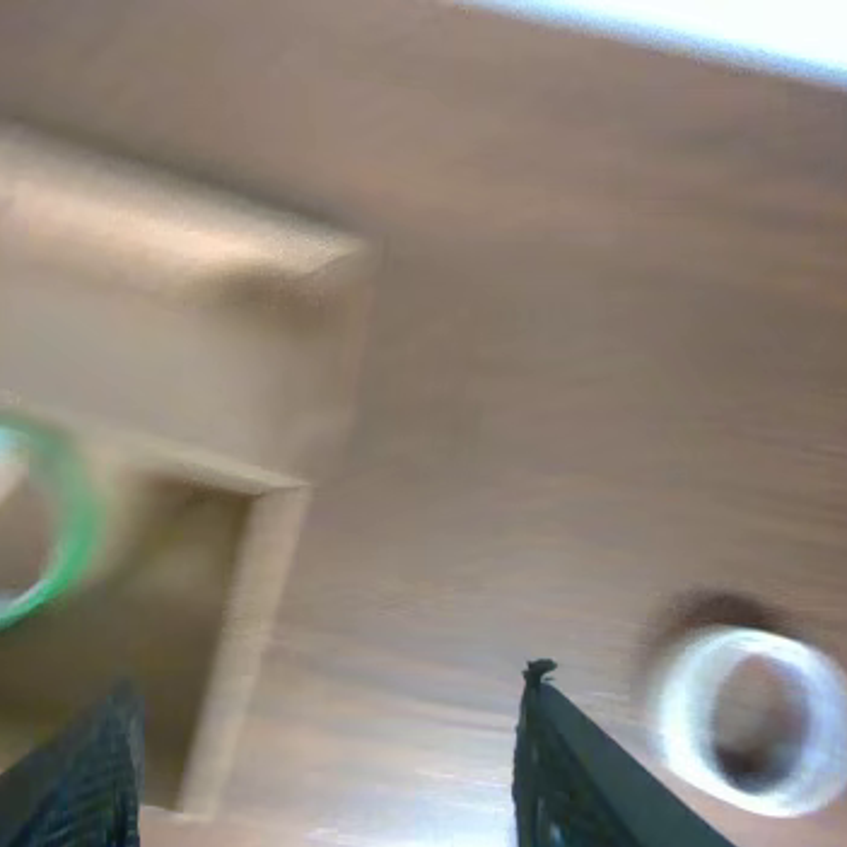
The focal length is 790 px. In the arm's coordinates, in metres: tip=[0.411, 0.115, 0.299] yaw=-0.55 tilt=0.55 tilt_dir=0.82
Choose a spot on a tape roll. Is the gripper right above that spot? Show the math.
Tape roll: at (816, 763)
Where the gripper would land: (256, 566)
Gap right in the image ≈ 0.305 m
Gap up in the image ≈ -0.105 m
Image right, in the arm's axes = (cos(yaw), sin(yaw)) = (cos(-0.55), sin(-0.55)) = (0.853, -0.523)
Image up, in the arm's axes = (-sin(yaw), cos(yaw)) = (0.523, 0.853)
Move = gap right × image right + gap up × image up = 0.305 × (0.853, -0.523) + (-0.105) × (0.523, 0.853) = (0.205, -0.249) m
Target = tip + move = (0.411, 0.115) + (0.205, -0.249) = (0.616, -0.134) m
Distance to move = √(0.205² + (-0.249)²) = 0.323 m
Lined up (within 0.02 m)? 0.323 ≥ 0.02, so no
